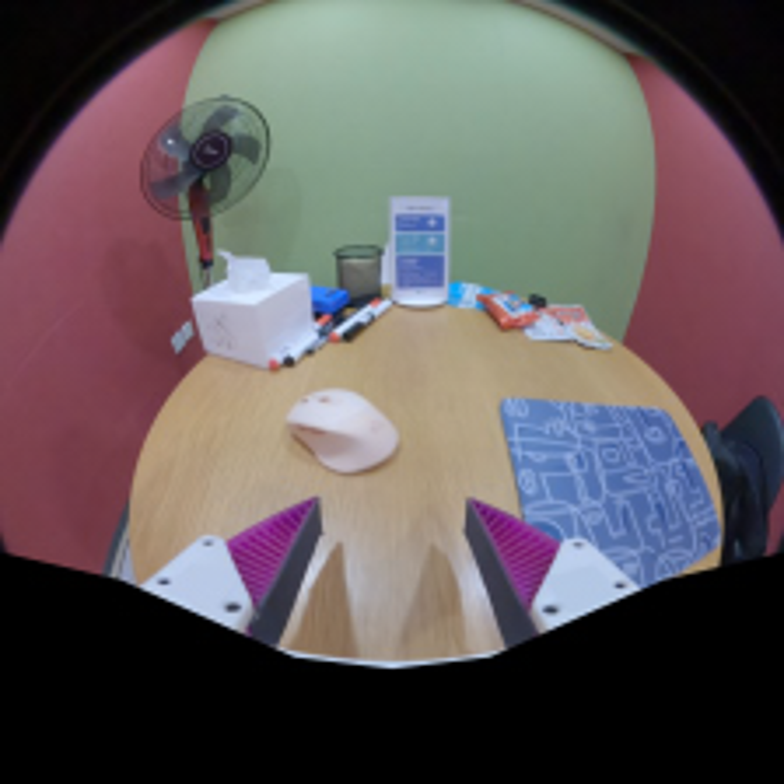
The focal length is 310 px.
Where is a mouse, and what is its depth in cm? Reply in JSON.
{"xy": [344, 432], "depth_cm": 24.8}
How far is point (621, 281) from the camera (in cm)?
121.5
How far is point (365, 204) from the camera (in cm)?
108.5
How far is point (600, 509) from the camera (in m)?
0.21
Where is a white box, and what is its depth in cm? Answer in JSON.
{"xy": [253, 327], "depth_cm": 34.5}
